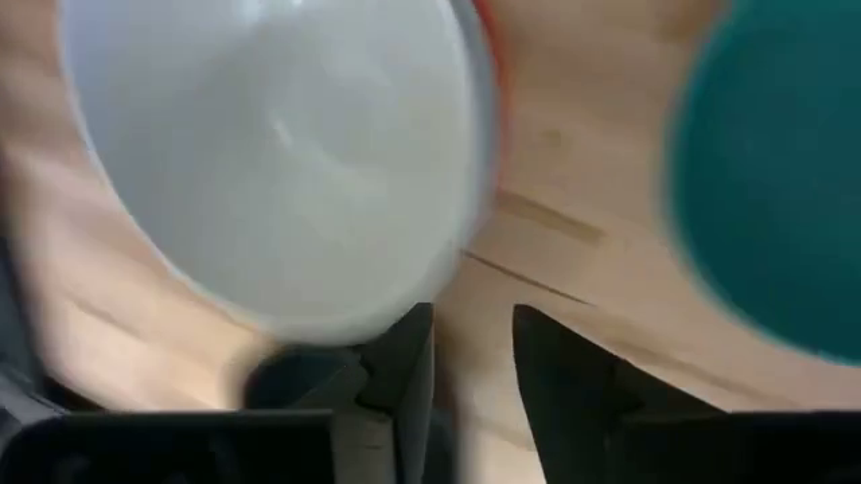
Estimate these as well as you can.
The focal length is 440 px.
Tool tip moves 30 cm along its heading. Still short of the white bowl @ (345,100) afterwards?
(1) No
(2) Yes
(1)
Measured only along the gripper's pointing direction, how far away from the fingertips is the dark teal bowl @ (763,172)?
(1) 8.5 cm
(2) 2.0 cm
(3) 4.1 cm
(1)
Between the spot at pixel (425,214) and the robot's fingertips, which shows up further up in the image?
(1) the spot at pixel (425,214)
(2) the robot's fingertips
(1)
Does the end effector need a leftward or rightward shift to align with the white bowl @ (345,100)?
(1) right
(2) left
(2)
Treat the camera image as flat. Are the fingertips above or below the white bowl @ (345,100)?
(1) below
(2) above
(1)
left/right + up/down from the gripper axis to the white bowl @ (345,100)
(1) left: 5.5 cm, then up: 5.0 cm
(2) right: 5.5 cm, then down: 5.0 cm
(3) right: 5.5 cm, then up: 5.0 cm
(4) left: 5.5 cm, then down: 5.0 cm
(1)
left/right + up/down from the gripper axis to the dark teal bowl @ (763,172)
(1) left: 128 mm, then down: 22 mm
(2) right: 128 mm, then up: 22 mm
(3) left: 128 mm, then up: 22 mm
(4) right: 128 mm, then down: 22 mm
(2)
